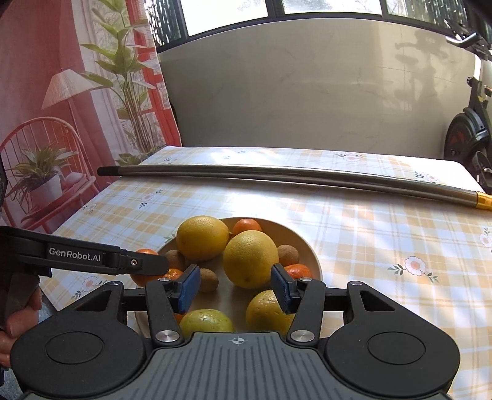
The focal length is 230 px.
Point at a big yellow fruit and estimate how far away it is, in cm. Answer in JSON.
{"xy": [250, 258], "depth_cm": 21.1}
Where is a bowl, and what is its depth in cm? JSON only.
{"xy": [303, 242], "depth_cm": 24.7}
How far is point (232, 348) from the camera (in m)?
0.054
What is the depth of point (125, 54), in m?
0.757
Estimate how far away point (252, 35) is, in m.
1.131
